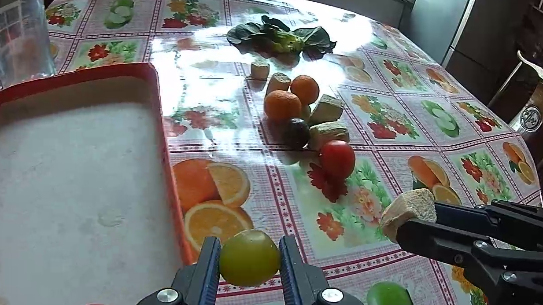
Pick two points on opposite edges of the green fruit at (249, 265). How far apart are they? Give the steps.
Real span ≈ 2.5 cm
Edge pixels: (249, 229), (249, 287)
Span in the image = 287 − 229 = 58 px
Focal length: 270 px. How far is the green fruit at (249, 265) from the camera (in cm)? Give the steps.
Depth = focal length × real span / span in the image = 270 × 2.5 / 58 = 11.6 cm
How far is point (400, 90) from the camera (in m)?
0.39
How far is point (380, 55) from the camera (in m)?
0.44
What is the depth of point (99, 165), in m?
0.20
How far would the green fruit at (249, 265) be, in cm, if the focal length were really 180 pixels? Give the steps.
Depth = focal length × real span / span in the image = 180 × 2.5 / 58 = 7.8 cm
